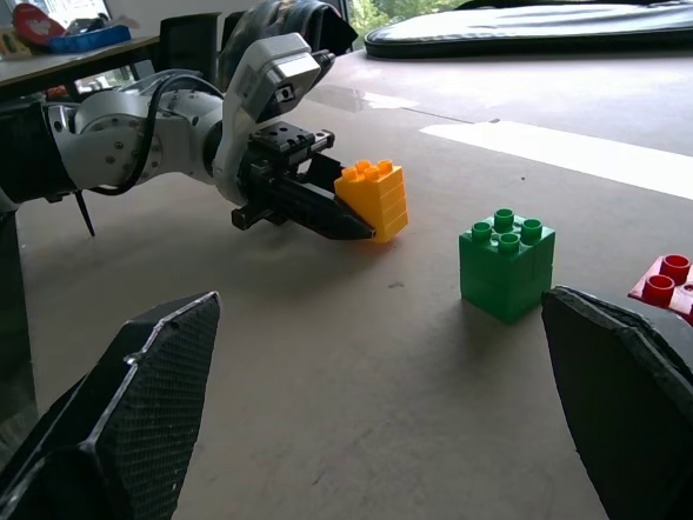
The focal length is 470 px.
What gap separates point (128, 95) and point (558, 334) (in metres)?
0.321

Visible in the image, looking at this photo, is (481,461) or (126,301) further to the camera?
(126,301)

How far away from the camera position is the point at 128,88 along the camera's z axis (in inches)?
13.04

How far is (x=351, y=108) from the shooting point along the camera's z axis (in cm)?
54.1

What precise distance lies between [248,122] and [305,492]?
8.25 inches

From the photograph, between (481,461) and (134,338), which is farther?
(481,461)

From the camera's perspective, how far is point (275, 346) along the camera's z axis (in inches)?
9.23

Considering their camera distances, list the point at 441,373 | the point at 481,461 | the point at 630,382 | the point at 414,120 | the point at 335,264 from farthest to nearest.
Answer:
the point at 414,120, the point at 335,264, the point at 441,373, the point at 481,461, the point at 630,382

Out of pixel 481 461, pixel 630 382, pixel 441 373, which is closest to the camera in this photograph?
pixel 630 382

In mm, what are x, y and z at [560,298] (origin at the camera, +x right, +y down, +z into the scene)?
(42, 8, 92)

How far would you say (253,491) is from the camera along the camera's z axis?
0.567 feet

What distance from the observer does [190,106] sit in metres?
0.320

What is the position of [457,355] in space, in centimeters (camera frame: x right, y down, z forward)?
(5.0, 4.3, 21.1)

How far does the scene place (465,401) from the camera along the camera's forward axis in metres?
0.190

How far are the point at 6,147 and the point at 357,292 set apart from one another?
0.807 feet

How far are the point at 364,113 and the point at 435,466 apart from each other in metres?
0.425

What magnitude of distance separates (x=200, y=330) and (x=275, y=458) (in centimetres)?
11.3

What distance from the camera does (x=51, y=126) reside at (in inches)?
11.75

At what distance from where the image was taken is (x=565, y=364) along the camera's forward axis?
0.297 feet

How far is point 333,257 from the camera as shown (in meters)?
0.291

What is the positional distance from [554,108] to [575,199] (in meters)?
0.173

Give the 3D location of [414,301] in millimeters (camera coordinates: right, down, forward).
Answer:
(36, 22, 245)

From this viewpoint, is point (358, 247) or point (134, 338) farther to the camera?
point (358, 247)
